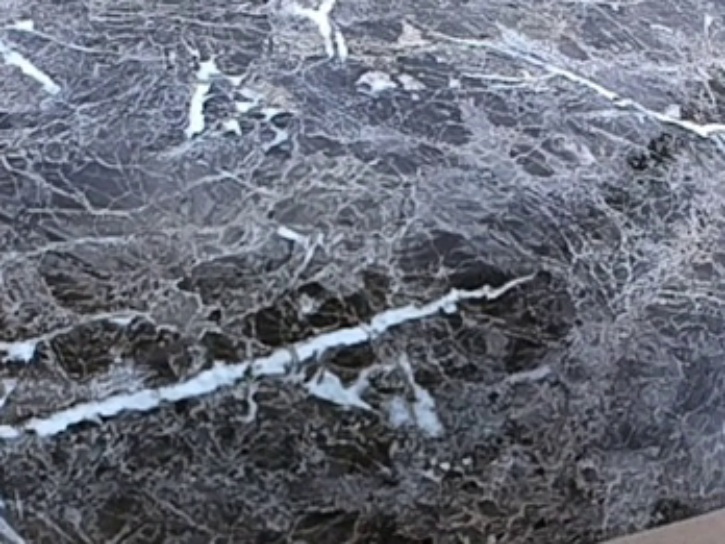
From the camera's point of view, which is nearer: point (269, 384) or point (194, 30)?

Should be point (269, 384).

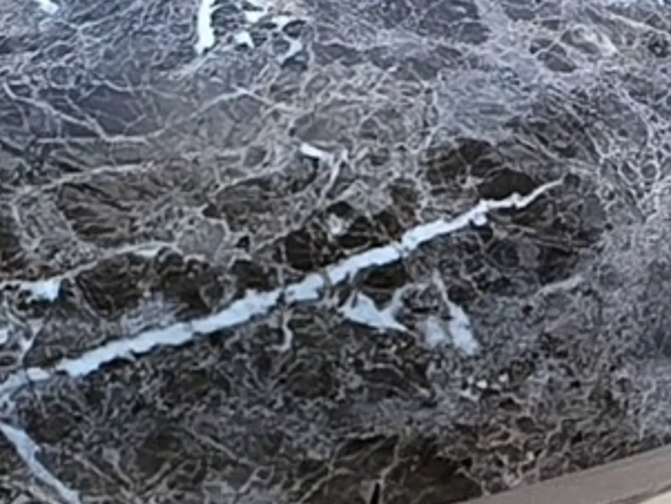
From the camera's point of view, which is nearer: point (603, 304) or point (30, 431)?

Should be point (30, 431).

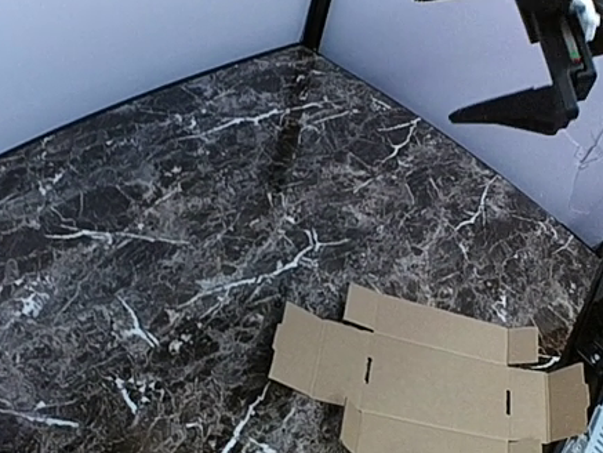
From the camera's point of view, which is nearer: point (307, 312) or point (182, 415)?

Should be point (182, 415).

